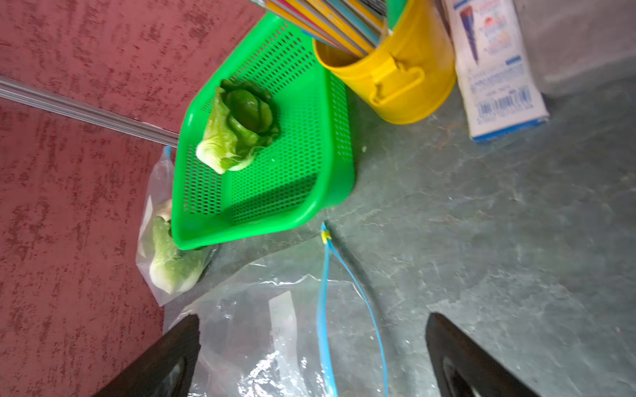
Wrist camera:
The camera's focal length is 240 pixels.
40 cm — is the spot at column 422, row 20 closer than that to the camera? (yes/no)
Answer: Yes
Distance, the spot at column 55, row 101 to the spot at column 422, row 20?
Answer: Approx. 85.2 cm
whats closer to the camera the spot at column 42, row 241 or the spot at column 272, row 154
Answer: The spot at column 272, row 154
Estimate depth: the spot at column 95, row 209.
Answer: Approx. 60.7 cm
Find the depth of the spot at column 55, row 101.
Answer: Approx. 57.0 cm
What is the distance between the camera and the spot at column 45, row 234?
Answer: Approx. 52.8 cm
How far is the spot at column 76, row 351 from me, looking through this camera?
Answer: Approx. 53.1 cm
